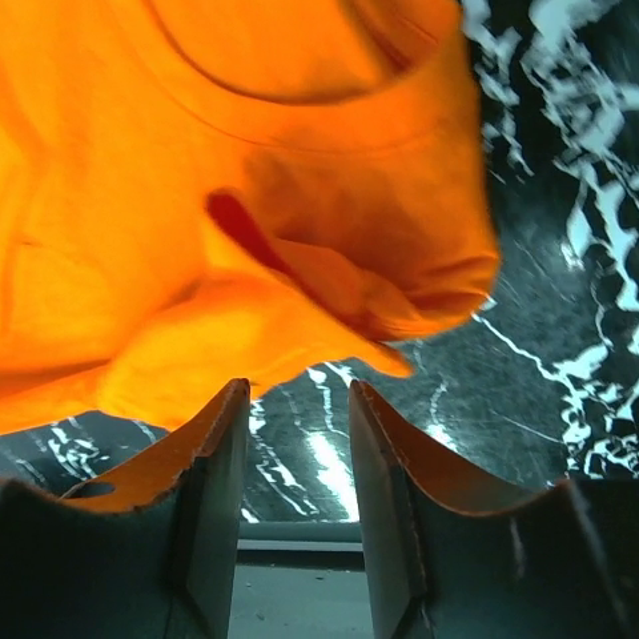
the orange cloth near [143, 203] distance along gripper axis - 4.1 inches
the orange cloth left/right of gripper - Left
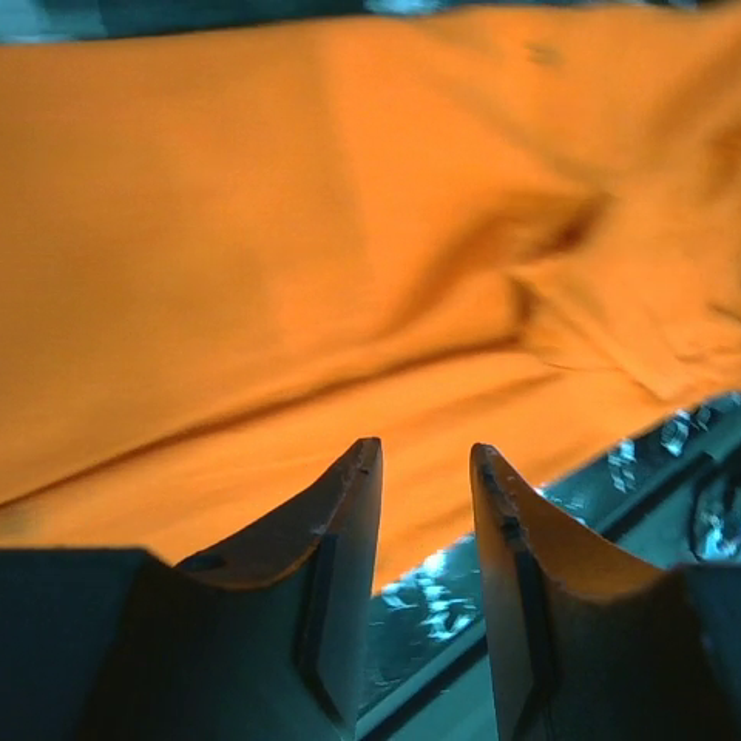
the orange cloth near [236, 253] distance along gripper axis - 2.3 inches
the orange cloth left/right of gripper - Left
